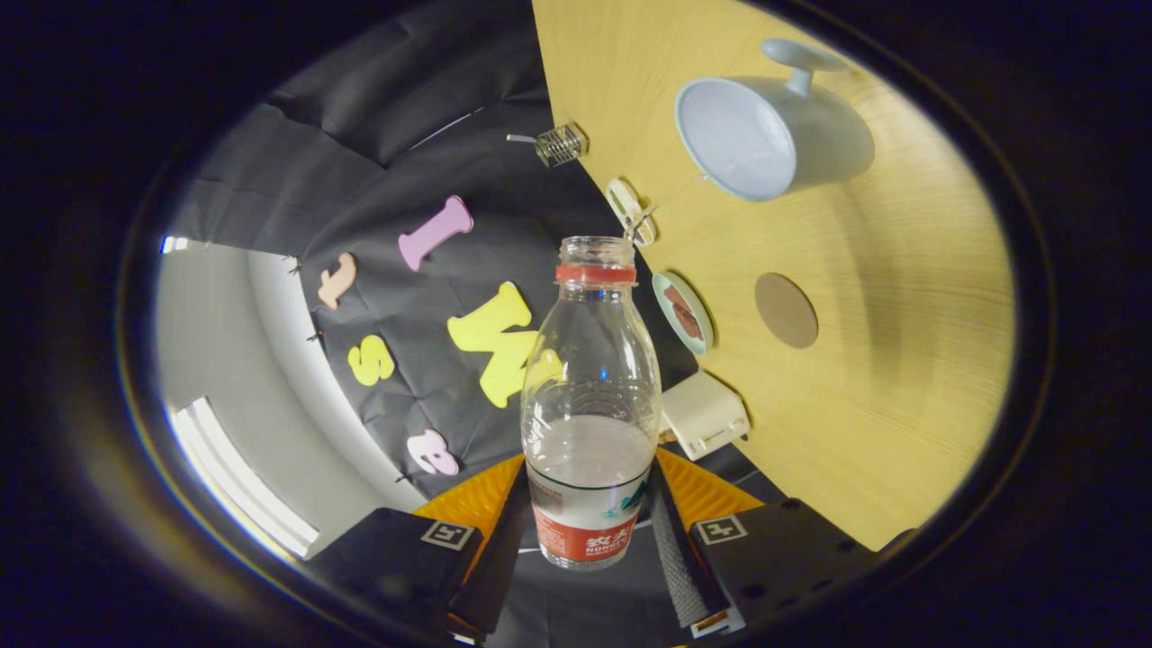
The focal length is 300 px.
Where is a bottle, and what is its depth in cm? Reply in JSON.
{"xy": [589, 399], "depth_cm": 10.0}
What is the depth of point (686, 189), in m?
0.37
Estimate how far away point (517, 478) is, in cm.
11.5
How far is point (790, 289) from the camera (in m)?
0.28
